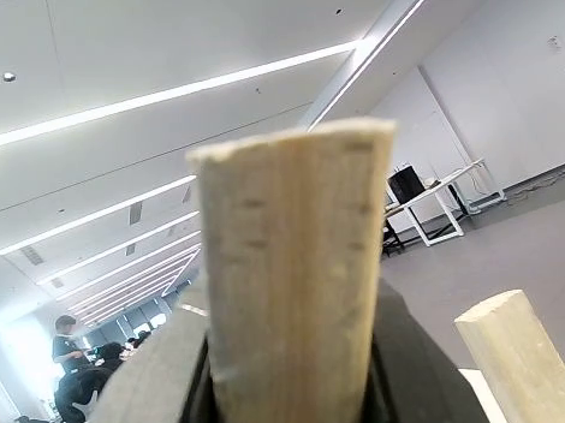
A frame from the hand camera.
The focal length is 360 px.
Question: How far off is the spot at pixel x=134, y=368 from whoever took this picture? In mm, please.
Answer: 61

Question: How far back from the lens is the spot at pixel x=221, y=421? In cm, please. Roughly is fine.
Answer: 6

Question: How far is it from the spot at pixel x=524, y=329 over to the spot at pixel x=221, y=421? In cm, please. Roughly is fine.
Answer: 18

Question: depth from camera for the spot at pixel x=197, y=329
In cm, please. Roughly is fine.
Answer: 7

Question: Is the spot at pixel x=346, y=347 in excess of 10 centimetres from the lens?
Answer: no

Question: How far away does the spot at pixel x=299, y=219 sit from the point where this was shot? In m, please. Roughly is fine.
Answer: 0.06

